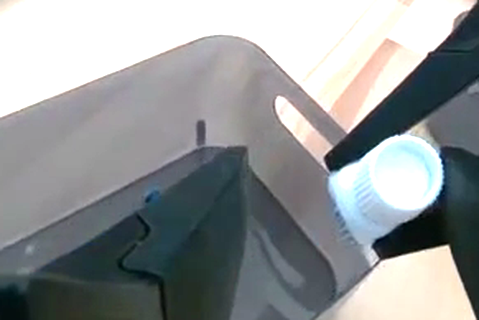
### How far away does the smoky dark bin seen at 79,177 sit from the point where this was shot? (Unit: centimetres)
Maybe 26.9 cm.

